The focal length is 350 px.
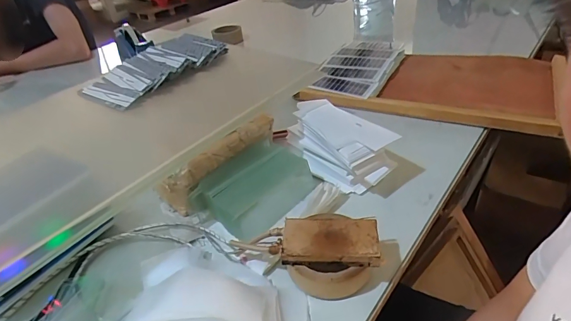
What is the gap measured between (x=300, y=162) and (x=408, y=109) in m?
0.259

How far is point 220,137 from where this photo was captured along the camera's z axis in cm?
47.3

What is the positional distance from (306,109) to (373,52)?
0.983ft

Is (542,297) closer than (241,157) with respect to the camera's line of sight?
Yes

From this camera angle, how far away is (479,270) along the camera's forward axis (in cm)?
94.6

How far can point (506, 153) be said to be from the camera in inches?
49.54

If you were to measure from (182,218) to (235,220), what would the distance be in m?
0.082

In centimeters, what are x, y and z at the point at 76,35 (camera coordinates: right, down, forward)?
(-60.8, -36.5, 103.3)

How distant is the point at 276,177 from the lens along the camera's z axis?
1.592ft

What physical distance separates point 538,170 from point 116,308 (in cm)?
139.3

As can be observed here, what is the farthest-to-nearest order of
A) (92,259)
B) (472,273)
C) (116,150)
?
(472,273)
(116,150)
(92,259)

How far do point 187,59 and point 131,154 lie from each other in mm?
185

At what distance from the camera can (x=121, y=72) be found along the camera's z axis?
1.956 feet

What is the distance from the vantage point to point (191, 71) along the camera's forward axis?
61.0 cm

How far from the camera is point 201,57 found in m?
0.619

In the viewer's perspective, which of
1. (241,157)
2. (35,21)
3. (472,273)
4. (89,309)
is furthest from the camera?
(35,21)

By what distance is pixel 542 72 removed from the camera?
25.80 inches

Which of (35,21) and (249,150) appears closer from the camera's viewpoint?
(249,150)

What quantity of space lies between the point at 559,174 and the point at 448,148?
3.236ft

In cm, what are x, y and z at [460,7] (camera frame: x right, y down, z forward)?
(62.1, -54.4, 126.0)

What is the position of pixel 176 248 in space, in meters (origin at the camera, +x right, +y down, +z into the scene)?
(-0.134, 0.108, 0.435)

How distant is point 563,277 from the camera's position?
27.2 centimetres

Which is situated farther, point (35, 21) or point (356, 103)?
point (35, 21)
